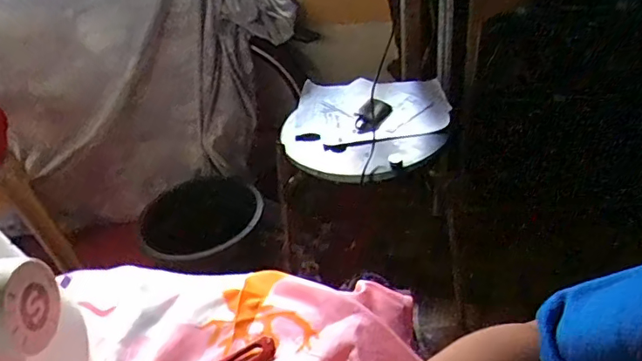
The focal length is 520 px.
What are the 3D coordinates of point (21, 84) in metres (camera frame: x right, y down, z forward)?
(-0.826, -0.266, 1.446)

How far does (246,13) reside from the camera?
1397 millimetres

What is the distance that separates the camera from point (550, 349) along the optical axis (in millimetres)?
337

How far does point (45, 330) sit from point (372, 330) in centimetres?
24.3

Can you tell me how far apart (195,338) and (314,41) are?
1.23 metres

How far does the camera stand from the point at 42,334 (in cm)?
34.8

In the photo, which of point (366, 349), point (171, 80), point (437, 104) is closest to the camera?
point (366, 349)

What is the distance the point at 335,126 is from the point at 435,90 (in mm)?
250

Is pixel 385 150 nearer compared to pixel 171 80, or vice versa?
pixel 385 150

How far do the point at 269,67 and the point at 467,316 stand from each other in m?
0.84

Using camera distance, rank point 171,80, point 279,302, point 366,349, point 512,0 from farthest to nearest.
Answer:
point 171,80 > point 512,0 > point 279,302 > point 366,349

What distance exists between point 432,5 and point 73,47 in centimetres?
102.6

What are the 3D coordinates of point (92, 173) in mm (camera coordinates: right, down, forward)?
(-711, -23, 1634)

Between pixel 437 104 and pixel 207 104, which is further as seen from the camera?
pixel 207 104

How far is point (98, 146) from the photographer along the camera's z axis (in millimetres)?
1604

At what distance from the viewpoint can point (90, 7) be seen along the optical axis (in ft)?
4.79

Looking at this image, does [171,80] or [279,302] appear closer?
[279,302]

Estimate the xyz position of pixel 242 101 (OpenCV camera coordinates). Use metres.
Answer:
(-0.236, -0.236, 1.567)

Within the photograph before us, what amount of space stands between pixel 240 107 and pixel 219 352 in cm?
119.0

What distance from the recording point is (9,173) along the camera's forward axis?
1193mm

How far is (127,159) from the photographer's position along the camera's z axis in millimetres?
1648

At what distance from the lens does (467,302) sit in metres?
1.27

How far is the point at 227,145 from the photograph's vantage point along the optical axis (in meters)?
1.48
